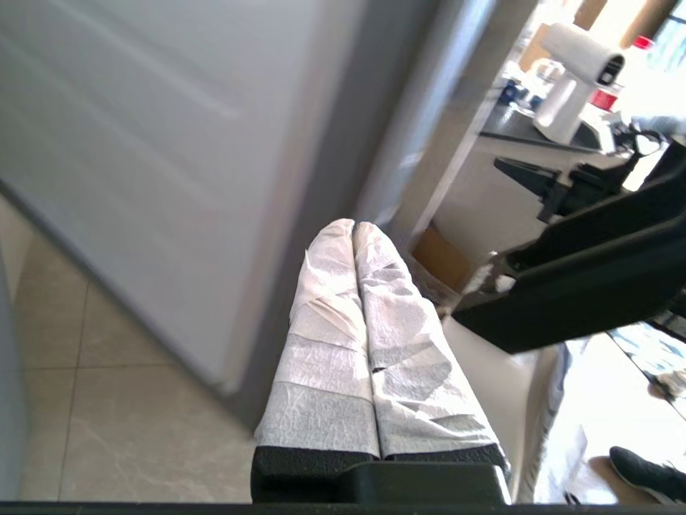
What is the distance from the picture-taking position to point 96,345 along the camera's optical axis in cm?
126.5

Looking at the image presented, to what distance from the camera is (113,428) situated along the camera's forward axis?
1111mm

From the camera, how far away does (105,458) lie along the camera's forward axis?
3.445ft

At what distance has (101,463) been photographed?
3.406 feet

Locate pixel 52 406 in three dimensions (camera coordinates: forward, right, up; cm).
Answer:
(109.6, -72.5, -37.2)

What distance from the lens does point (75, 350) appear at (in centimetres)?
122.9

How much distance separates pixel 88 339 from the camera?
1271 millimetres

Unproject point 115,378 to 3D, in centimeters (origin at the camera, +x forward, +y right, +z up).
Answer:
(121.1, -61.9, -32.9)

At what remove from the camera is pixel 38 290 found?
1.33m

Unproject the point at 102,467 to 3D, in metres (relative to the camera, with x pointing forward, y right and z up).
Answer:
(1.031, -0.561, -0.490)

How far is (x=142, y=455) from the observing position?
1.08 meters

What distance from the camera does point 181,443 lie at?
1140 mm
